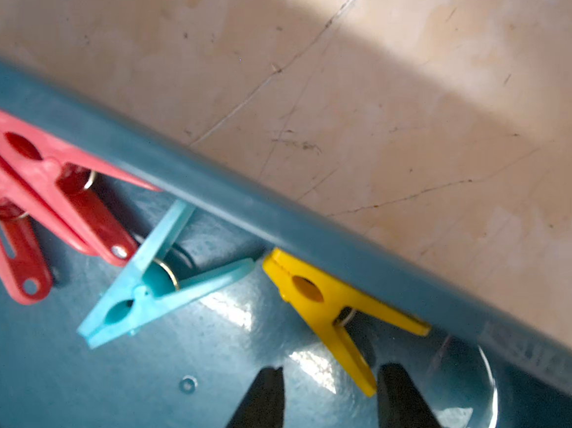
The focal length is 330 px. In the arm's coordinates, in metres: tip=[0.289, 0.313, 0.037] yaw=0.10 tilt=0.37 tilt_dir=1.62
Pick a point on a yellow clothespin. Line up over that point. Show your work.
Yellow clothespin: pixel (332, 307)
Where the gripper would land: (325, 349)
Error right in the image ≈ 0.002 m
Error up in the image ≈ 0.019 m
Image right, in the arm's axes = (cos(yaw), sin(yaw)) = (cos(0.10), sin(0.10)) = (0.995, 0.100)
Image up, in the arm's axes = (-sin(yaw), cos(yaw)) = (-0.100, 0.995)
Move = error right × image right + error up × image up = 0.002 × (0.995, 0.100) + 0.019 × (-0.100, 0.995) = (0.000, 0.019) m
Target = tip + move = (0.289, 0.313) + (0.000, 0.019) = (0.289, 0.332) m
Distance to move = √(0.000² + 0.019²) = 0.019 m
Lined up before the move (within 0.02 m)? 0.019 < 0.02, so yes
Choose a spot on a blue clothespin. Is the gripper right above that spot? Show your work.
Blue clothespin: pixel (153, 281)
Where the gripper would land: (325, 349)
Error right in the image ≈ -0.056 m
Error up in the image ≈ 0.027 m
Image right, in the arm's axes = (cos(yaw), sin(yaw)) = (cos(0.10), sin(0.10)) = (0.995, 0.100)
Image up, in the arm's axes = (-sin(yaw), cos(yaw)) = (-0.100, 0.995)
Move = error right × image right + error up × image up = -0.056 × (0.995, 0.100) + 0.027 × (-0.100, 0.995) = (-0.058, 0.021) m
Target = tip + move = (0.289, 0.313) + (-0.058, 0.021) = (0.231, 0.334) m
Distance to move = √((-0.058)² + 0.021²) = 0.062 m
Lined up (within 0.02 m)? 0.062 ≥ 0.02, so no
